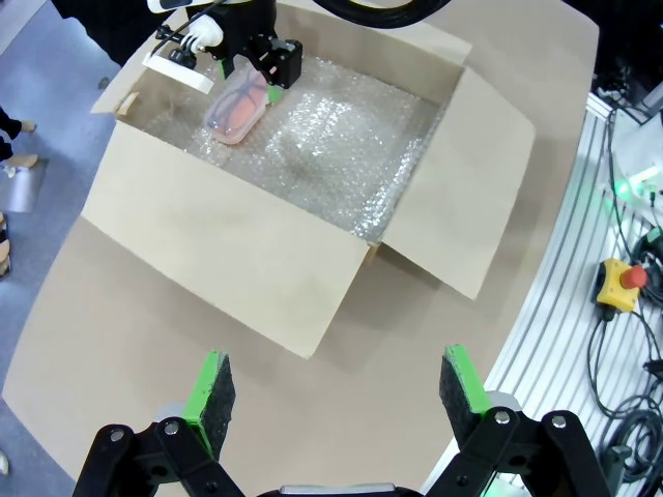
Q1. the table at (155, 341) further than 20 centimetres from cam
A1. yes

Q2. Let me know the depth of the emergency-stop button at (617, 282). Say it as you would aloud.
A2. fifty-three centimetres

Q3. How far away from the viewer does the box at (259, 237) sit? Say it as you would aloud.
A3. thirty-six centimetres

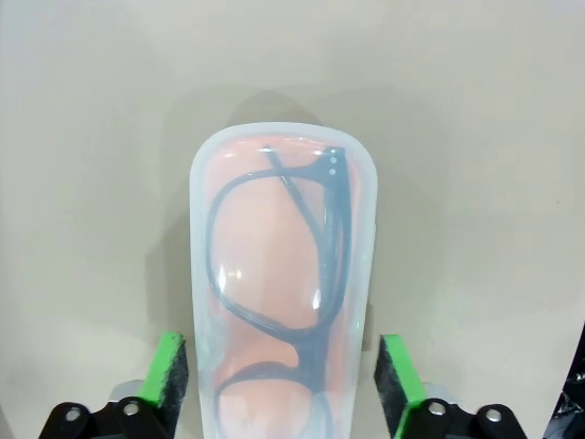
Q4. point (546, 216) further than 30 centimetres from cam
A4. no

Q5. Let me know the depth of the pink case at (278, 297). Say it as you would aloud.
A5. fourteen centimetres

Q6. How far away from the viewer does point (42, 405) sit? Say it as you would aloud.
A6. sixteen centimetres

